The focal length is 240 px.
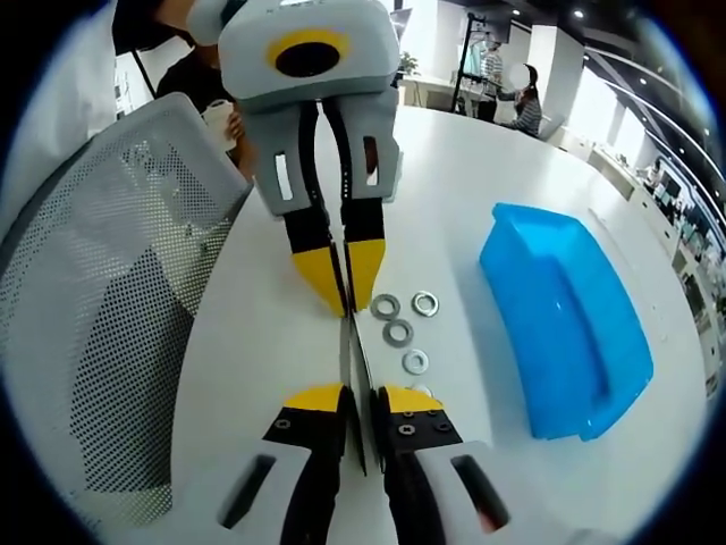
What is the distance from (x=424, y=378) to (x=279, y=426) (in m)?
0.088

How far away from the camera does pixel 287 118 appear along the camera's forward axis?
0.096m

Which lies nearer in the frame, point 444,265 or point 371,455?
point 371,455

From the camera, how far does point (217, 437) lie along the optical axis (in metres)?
0.094

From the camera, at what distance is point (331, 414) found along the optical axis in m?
0.078

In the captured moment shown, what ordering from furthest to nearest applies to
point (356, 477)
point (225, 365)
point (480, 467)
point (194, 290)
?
point (194, 290) > point (225, 365) > point (356, 477) > point (480, 467)

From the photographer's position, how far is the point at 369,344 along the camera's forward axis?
0.456ft

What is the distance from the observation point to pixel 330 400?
9.2cm

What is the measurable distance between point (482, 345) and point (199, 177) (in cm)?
29.0

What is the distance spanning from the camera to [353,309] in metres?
0.147

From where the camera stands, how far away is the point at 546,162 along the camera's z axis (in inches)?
16.06

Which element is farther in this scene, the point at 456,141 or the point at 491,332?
the point at 456,141

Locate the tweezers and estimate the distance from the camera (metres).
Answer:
(351, 341), 0.140 metres

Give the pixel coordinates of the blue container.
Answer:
(567,317)

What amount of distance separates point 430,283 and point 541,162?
0.514 metres

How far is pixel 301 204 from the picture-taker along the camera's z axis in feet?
0.375

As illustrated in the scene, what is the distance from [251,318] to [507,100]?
2.563 metres

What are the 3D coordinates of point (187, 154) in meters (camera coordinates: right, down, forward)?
(-0.177, -0.123, 0.167)

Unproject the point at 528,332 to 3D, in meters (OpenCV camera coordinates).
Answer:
(0.102, 0.034, 0.122)
